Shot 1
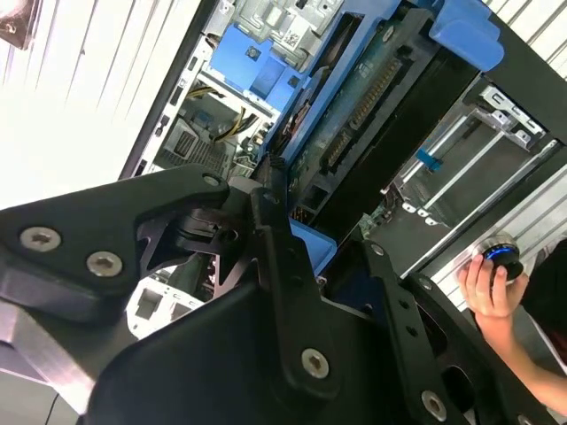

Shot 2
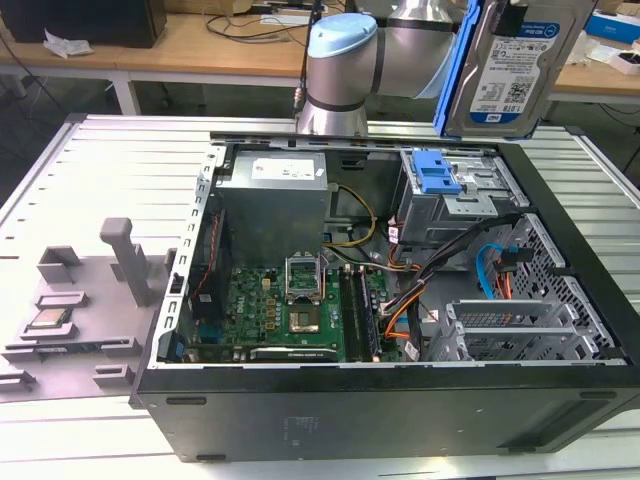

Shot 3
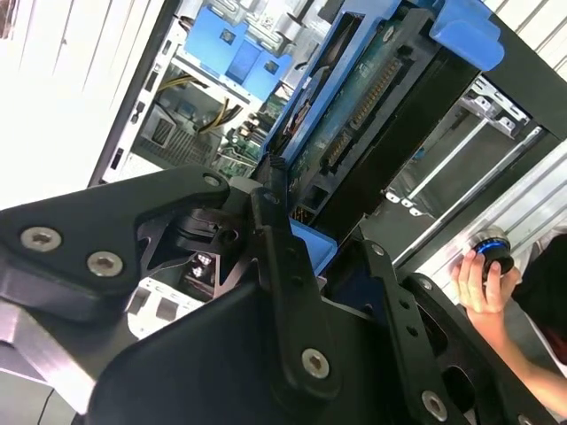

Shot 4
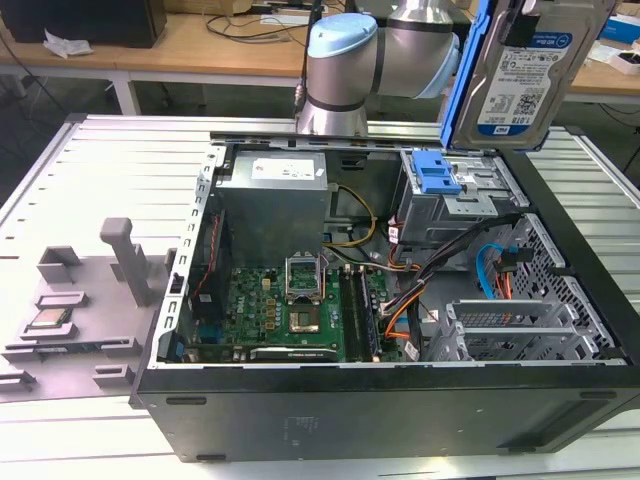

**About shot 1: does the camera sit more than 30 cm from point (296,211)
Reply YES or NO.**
NO

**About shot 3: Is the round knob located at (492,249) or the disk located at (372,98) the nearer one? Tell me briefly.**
Going with the disk.

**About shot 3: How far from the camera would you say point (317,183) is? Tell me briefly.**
Roughly 12.5 cm from the viewpoint.

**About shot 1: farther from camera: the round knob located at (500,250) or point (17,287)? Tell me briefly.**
The round knob located at (500,250) sits farther back.

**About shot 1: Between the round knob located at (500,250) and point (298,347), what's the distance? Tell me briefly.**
Straight line: 62.9 cm.

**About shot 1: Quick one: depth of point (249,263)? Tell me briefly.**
About 9.5 cm from the camera.

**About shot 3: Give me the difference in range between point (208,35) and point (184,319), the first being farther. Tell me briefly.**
It's 21.6 cm deeper.

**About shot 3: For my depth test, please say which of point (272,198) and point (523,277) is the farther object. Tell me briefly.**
That's point (523,277).

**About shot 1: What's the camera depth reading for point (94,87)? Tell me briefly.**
Estimated at 47.9 cm.

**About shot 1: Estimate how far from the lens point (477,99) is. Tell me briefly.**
Around 32.1 cm.

